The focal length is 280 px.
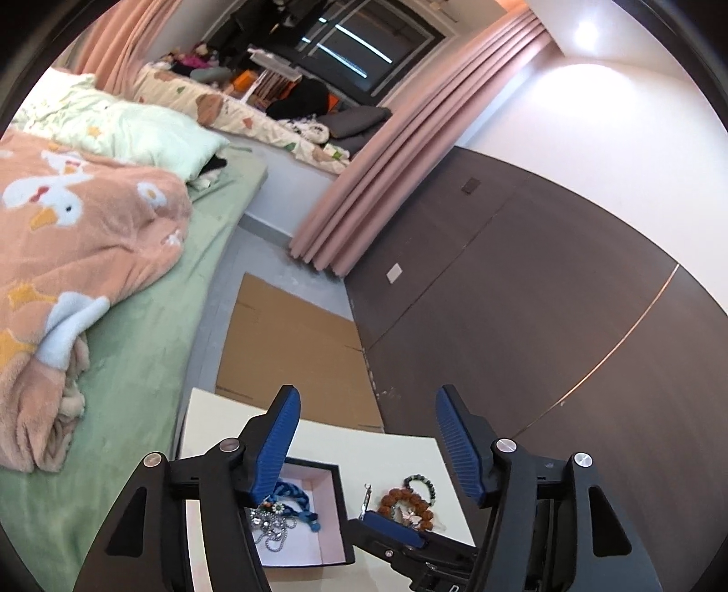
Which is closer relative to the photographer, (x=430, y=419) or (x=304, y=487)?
(x=304, y=487)

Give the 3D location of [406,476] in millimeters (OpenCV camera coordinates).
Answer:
(64, 253, 391)

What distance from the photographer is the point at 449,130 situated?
1281 millimetres

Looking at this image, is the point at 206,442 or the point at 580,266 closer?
the point at 206,442

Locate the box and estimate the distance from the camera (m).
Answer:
(335, 474), 0.268 m

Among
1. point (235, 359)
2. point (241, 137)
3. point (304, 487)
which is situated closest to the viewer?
point (304, 487)

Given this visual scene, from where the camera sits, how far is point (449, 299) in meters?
1.10

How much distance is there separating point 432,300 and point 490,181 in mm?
646

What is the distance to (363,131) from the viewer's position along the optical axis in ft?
4.99

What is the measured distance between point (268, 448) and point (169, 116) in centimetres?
93.4

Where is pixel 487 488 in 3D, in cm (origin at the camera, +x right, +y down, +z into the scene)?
(3.4, 4.8, 6.2)

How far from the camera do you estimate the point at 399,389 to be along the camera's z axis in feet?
3.68

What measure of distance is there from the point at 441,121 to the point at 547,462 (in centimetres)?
164.6

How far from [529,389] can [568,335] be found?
19.6cm

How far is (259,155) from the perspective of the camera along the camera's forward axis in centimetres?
127.7

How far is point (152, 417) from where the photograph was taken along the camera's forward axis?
8.65 inches

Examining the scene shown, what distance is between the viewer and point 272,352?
3.353ft

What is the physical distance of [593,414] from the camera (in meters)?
0.51
